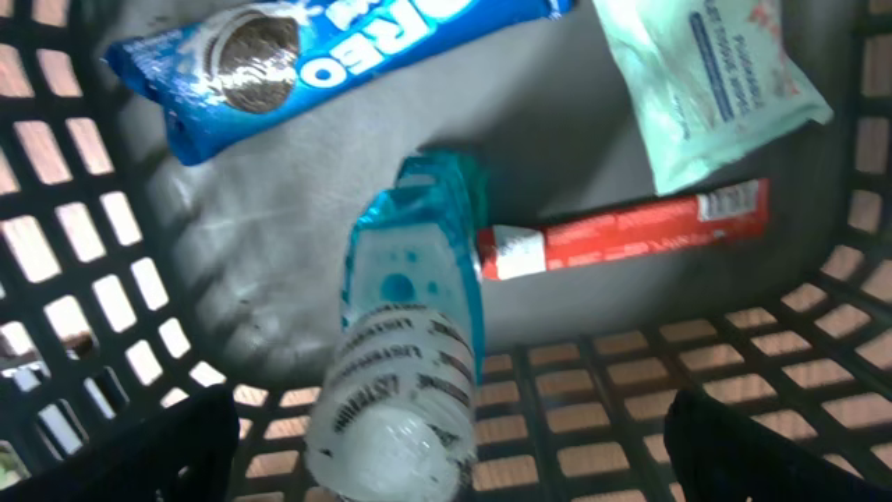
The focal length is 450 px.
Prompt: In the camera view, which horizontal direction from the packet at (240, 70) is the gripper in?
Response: right

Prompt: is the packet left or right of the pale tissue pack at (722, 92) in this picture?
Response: left

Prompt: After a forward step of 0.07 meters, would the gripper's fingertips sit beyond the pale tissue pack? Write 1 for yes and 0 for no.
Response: 0

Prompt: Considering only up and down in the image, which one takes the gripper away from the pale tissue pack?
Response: down

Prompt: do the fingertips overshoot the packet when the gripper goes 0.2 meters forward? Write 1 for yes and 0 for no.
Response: 1

